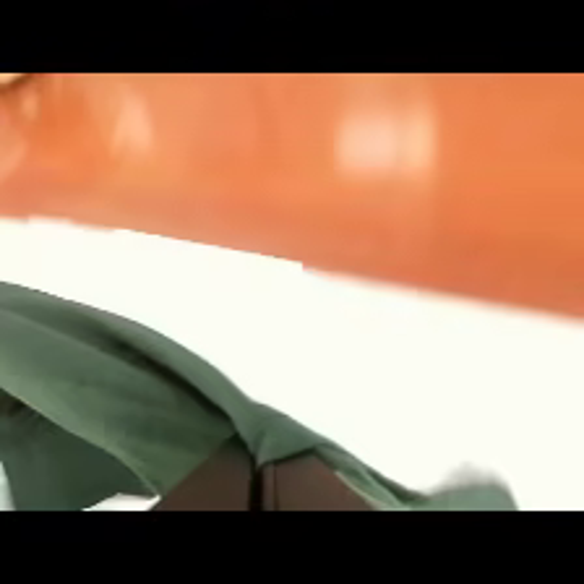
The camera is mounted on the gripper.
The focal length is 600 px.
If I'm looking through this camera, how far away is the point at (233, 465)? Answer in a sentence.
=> The image puts the point at (233, 465) at a depth of 158 mm.
